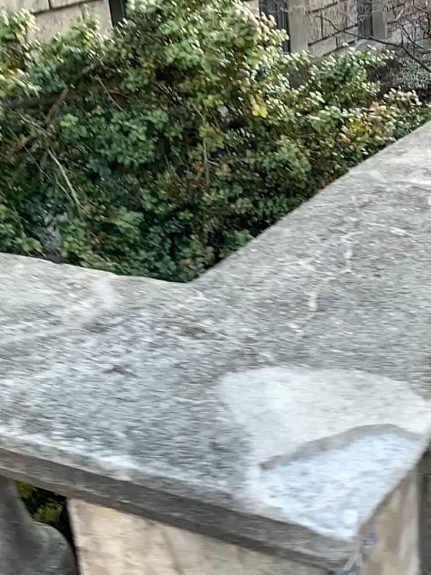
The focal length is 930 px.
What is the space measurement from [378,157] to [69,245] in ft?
4.24

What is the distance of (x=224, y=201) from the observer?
2.84 m

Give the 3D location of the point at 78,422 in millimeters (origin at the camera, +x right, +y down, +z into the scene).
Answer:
(-139, 137, 964)

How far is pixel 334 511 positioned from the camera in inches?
33.0

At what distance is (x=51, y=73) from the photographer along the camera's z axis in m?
2.84

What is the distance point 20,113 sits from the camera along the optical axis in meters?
2.80

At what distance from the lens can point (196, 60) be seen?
2634mm

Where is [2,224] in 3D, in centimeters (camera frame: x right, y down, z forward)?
(-62, -19, 278)

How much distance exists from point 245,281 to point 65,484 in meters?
0.35

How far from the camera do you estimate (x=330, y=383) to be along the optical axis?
964 mm

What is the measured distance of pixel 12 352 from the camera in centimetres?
111

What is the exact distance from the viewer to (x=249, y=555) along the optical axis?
1.02m

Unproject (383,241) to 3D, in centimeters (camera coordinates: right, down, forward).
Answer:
(24, -7, 131)

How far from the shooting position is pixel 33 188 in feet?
9.38
